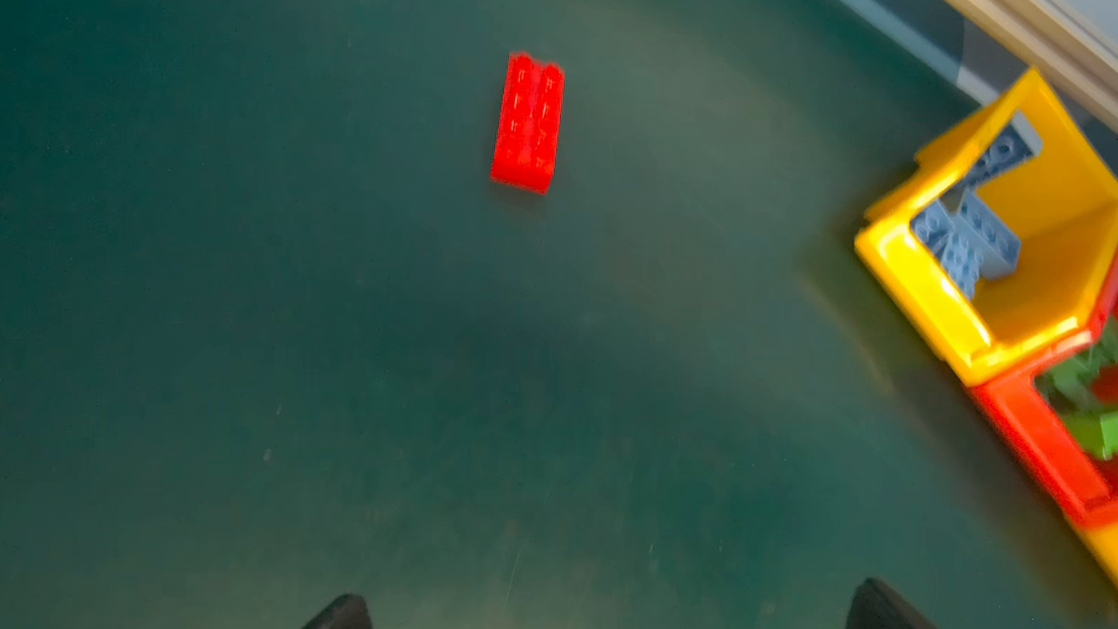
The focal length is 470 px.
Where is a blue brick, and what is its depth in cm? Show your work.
Pixel: (984, 230)
Opposite edges: (959, 212), (1013, 271)
Size in pixels = √((1013 − 959)² + (271 − 212)²) = 80 px
Actual size ≈ 6.3 cm
Distance from the camera = focal length × actual size / size in pixels = 470 × 6.3 / 80 = 37.0 cm
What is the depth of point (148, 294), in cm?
19.7
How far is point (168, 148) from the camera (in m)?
0.212
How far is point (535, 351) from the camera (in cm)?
24.7
